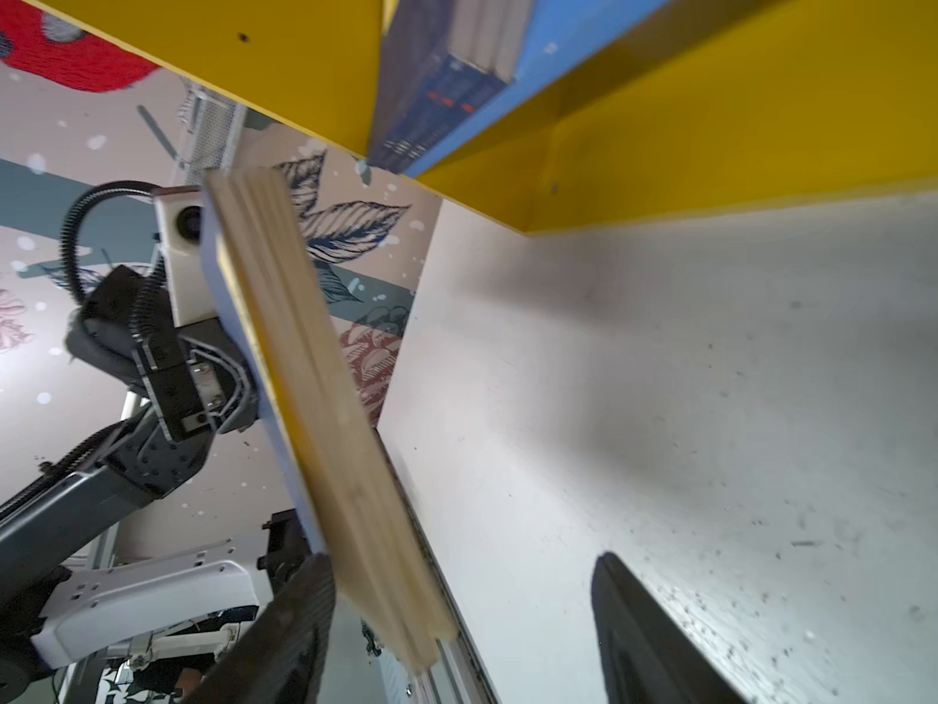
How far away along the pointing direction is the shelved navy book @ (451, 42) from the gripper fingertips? Something like 4.9 inches.
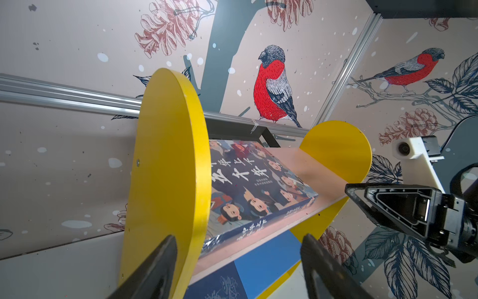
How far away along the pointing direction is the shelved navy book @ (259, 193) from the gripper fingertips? Something like 4.5 inches.
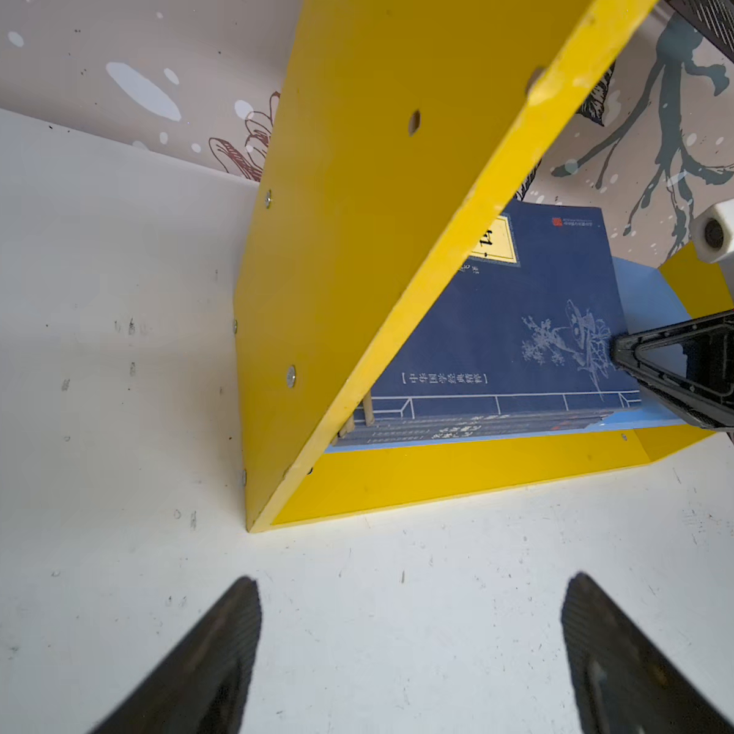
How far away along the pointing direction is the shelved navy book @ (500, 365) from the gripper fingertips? Something like 5.1 inches.
